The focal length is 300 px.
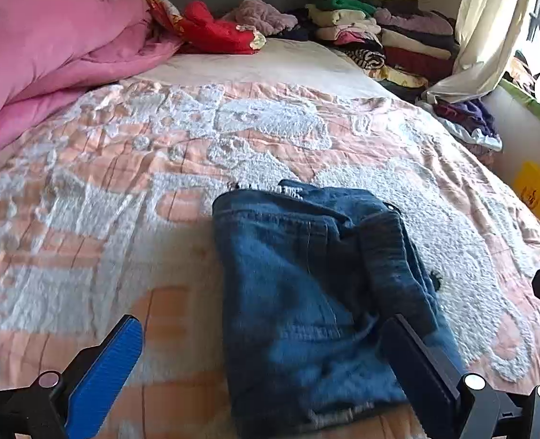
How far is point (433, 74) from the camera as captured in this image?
4.879 feet

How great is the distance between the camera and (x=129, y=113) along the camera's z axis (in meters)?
0.419

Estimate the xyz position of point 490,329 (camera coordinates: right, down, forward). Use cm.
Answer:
(22.6, 10.6, 22.4)

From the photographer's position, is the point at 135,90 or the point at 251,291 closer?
the point at 251,291

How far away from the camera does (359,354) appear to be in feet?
0.493

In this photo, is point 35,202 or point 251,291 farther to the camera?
point 35,202

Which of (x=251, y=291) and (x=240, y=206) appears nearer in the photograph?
(x=251, y=291)

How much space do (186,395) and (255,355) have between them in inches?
2.33

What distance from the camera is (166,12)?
0.857 metres

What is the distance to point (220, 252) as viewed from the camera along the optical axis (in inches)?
8.09

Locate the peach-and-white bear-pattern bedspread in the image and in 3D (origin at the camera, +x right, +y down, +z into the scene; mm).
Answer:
(78, 239), at (-177, 16, 233)

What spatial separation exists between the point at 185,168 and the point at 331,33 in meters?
1.594

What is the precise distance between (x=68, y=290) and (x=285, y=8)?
204.2 centimetres

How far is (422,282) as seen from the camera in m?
0.187

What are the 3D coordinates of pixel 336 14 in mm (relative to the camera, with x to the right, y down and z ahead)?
(395, -1195, 1395)

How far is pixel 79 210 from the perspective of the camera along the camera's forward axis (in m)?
0.259

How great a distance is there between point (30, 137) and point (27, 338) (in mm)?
397

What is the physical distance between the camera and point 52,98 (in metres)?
0.448
